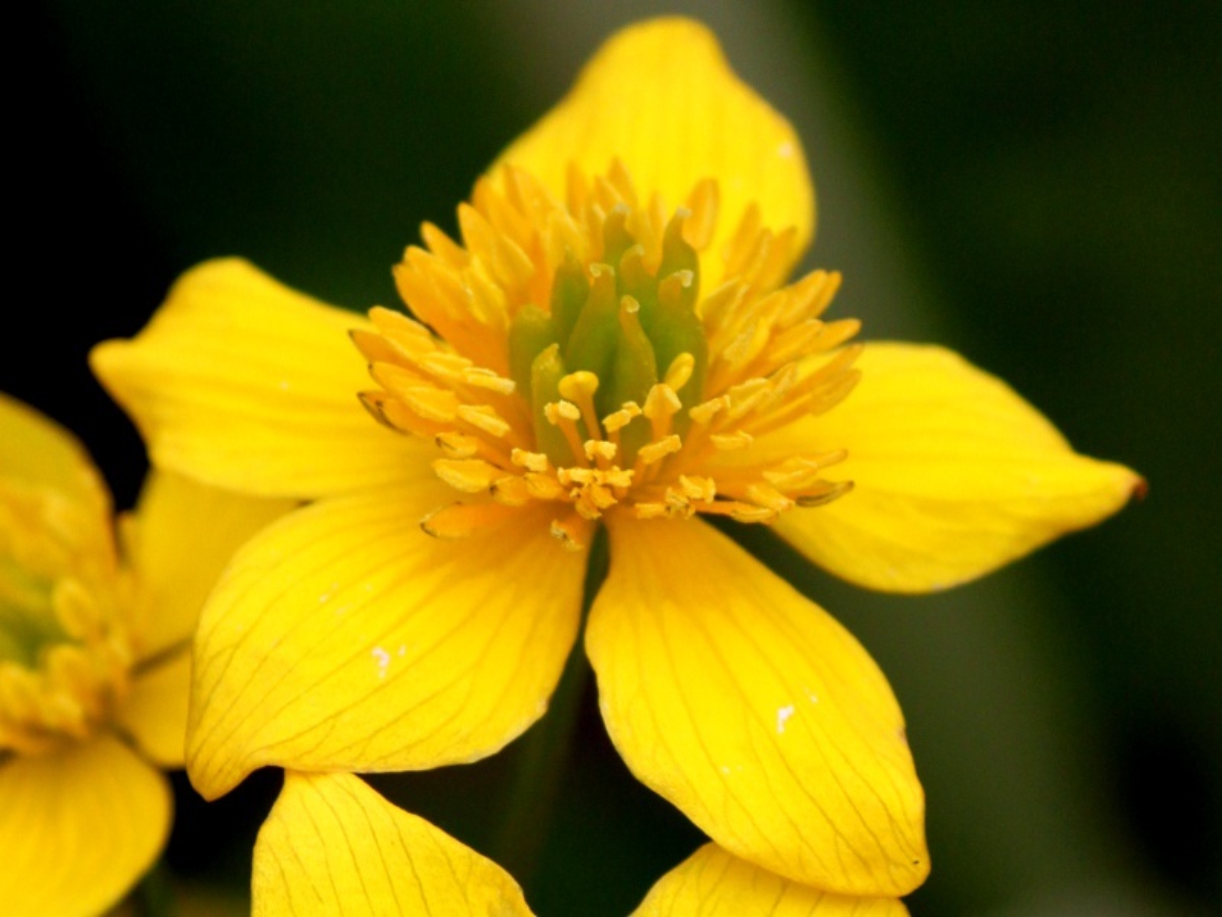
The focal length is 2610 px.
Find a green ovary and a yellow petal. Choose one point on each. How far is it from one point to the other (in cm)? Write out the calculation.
Green ovary: pixel (613, 332), depth ≈ 8.4 cm
Yellow petal: pixel (379, 642), depth ≈ 8.0 cm
Offset across the image ≈ 1.2 cm
Depth offset = 8.4 - 8.0 = 0.4 cm
Distance = √(offset across the image² + depth offset²) = √(1.2² + 0.4²) = 1.3 cm
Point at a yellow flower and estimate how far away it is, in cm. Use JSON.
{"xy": [575, 448], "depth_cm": 8.2}
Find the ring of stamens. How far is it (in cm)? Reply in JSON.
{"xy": [605, 356], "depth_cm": 8.4}
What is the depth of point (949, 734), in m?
0.104
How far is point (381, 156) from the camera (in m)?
0.113
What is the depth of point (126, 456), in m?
0.109
